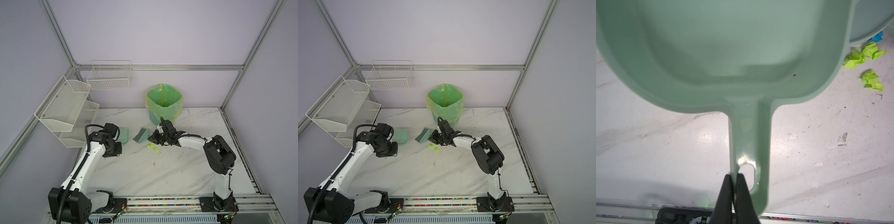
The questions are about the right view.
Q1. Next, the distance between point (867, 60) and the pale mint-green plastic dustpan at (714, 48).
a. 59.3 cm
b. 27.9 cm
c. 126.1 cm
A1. b.

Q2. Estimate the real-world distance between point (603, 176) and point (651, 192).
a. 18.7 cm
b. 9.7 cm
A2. b.

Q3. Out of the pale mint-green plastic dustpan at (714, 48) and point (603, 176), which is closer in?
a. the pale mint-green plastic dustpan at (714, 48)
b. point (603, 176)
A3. a.

